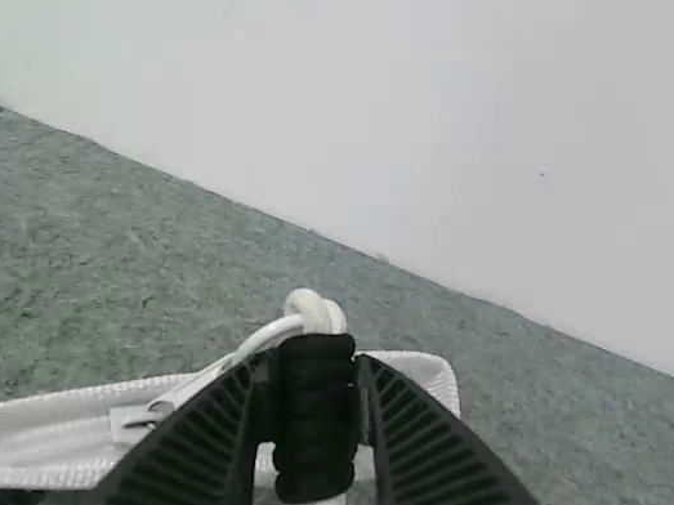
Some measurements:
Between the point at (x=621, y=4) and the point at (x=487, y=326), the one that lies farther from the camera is the point at (x=487, y=326).
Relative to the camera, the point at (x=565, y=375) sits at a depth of 0.493 metres.
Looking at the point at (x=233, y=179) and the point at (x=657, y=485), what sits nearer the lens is the point at (x=657, y=485).
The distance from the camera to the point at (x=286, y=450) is 0.125 metres.
